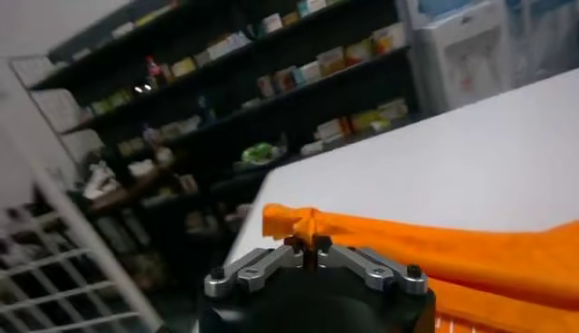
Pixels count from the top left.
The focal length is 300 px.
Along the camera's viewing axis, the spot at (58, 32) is 7 feet out.
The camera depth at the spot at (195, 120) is 6 feet.
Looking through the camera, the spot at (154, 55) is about 6 feet away.
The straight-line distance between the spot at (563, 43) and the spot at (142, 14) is 8 feet.
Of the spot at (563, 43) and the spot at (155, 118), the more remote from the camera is the spot at (155, 118).
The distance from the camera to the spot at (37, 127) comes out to 7 feet.
